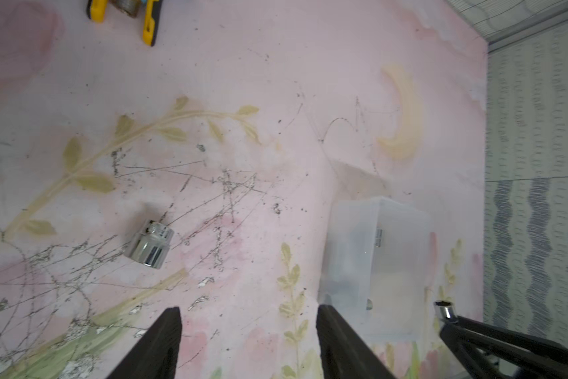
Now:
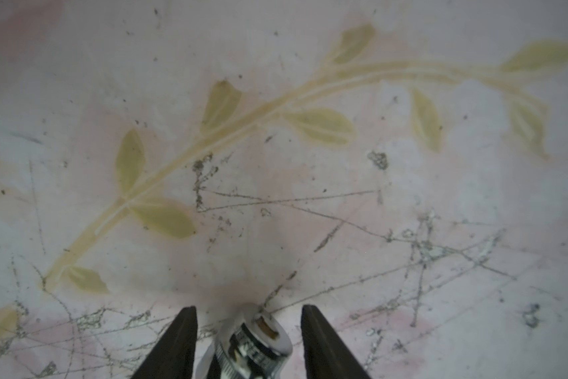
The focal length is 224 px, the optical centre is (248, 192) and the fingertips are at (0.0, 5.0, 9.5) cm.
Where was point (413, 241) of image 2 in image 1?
[223, 182]
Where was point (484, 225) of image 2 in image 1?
[248, 172]
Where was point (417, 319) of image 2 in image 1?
[233, 218]
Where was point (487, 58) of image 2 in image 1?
[230, 110]
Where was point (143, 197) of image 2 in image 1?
[81, 172]
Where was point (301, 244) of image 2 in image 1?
[173, 189]
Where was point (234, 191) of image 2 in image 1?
[135, 165]
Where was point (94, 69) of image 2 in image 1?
[50, 108]
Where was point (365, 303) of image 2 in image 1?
[209, 214]
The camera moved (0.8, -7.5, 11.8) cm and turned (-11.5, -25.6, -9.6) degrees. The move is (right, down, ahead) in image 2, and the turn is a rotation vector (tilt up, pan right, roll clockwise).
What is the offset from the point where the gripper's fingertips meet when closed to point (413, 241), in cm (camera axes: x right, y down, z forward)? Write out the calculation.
Same point in image 1: (223, 182)
Lens distortion: small
Corrected for the turn = (223, 182) rotated by (11.5, 25.6, 9.6) degrees = (333, 138)
Shift in y = 138 - 241 = -103 px
Pixels from centre = 138 - 192 = -54 px
Depth = (focal length · move down - pixels from centre · move ahead) / shift = (224 · (-7.5) - (-54) · 11.8) / (-103) = (-1680 - (-637.2)) / (-103) = -1042.8 / (-103) = 10.1 cm
Right of the camera = (x - centre x) · depth / focal length = (413 - 248) · 10.1 / 224 = 7.4 cm
Down from the camera = (y - centre y) · depth / focal length = (241 - 192) · 10.1 / 224 = 2.2 cm
From the fingertips = (right, down, depth) - fingertips = (7.4, 2.2, 10.1) - (0.0, 5.0, 9.5) = (7.4, -2.8, 0.6) cm
Between the fingers? no
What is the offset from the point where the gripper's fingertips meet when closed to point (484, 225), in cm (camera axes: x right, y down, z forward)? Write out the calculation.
Same point in image 1: (248, 172)
Lens distortion: small
Corrected for the turn = (248, 172) rotated by (11.5, 25.6, 9.6) degrees = (366, 129)
Shift in x = 366 - 484 = -118 px
Pixels from centre = 366 - 248 = 118 px
Depth = (focal length · move right - pixels from centre · move ahead) / shift = (224 · 0.8 - 118 · 11.8) / (-118) = (179.2 - 1392.4) / (-118) = -1213.2 / (-118) = 10.3 cm
Right of the camera = (x - centre x) · depth / focal length = (484 - 248) · 10.3 / 224 = 10.9 cm
Down from the camera = (y - centre y) · depth / focal length = (225 - 192) · 10.3 / 224 = 1.5 cm
From the fingertips = (right, down, depth) - fingertips = (10.9, 1.5, 10.3) - (0.0, 5.0, 9.5) = (10.9, -3.5, 0.8) cm
Between the fingers? no
